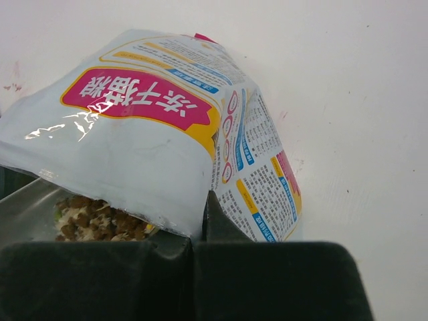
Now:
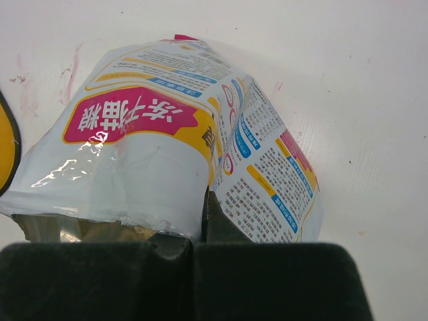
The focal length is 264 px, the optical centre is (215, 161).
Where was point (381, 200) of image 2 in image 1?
[375, 229]
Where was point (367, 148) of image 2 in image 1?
[363, 178]
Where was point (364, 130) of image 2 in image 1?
[360, 161]
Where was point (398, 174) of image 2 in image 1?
[391, 205]
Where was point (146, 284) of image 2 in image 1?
on the gripper
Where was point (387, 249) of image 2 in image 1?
[380, 277]
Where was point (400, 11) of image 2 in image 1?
[392, 56]
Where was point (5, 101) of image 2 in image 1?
out of view
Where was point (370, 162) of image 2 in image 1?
[366, 192]
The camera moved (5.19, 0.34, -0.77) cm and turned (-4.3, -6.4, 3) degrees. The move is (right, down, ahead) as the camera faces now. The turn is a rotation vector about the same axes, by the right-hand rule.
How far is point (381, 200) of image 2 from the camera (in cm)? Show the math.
Same point in image 1: (375, 229)
Lens distortion: small
Without the rotation = (375, 229) rotated by (4.3, 6.4, -3) degrees = (419, 203)
Disparity in x = 419 - 381 = 38 px
Pixels from centre = 419 - 215 = 204 px
Depth = (focal length * move right - pixels from centre * move ahead) / disparity = (264 * 5.19 - 204 * (-0.77)) / 38 = (1370.16 - (-157.08)) / 38 = 1527.24 / 38 = 40.2 cm
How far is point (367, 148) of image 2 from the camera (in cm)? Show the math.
Same point in image 1: (363, 178)
Lens distortion: small
Without the rotation = (363, 178) rotated by (4.3, 6.4, -3) degrees = (405, 150)
Disparity in x = 405 - 367 = 38 px
Pixels from centre = 405 - 215 = 190 px
Depth = (focal length * move right - pixels from centre * move ahead) / disparity = (264 * 5.19 - 190 * (-0.77)) / 38 = (1370.16 - (-146.3)) / 38 = 1516.46 / 38 = 39.9 cm
